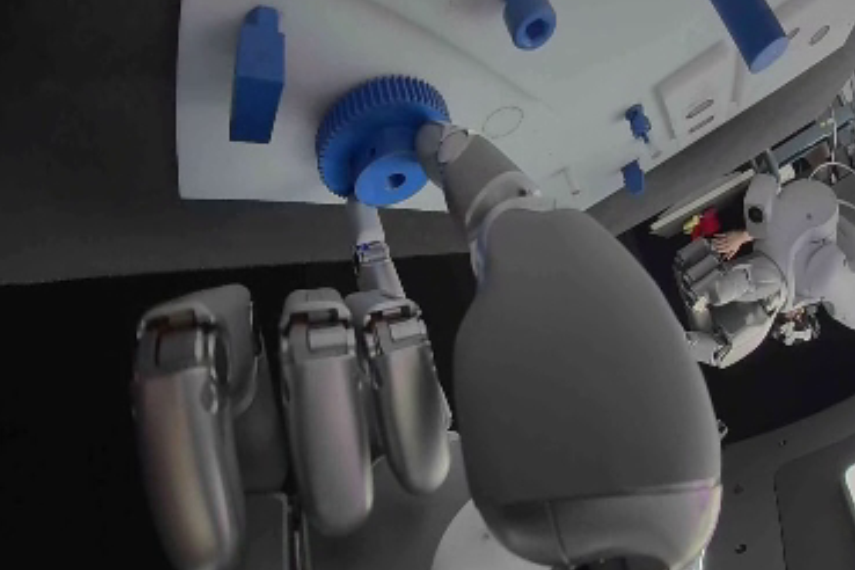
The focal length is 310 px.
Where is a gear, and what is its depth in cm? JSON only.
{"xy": [381, 142], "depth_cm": 11.9}
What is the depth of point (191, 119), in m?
0.082
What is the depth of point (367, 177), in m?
0.126
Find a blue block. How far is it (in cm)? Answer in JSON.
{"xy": [258, 77], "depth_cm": 5.9}
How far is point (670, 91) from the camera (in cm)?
15.7
